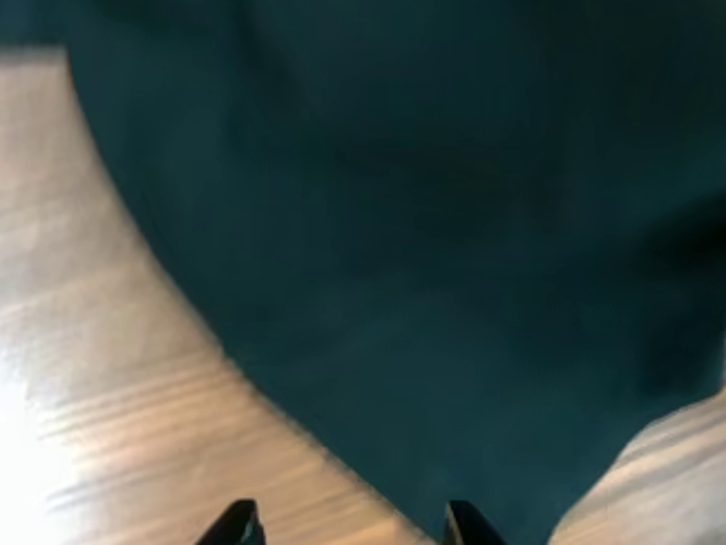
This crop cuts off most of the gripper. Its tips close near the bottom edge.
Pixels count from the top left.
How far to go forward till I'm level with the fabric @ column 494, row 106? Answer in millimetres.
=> 168
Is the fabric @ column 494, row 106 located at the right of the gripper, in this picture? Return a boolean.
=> True
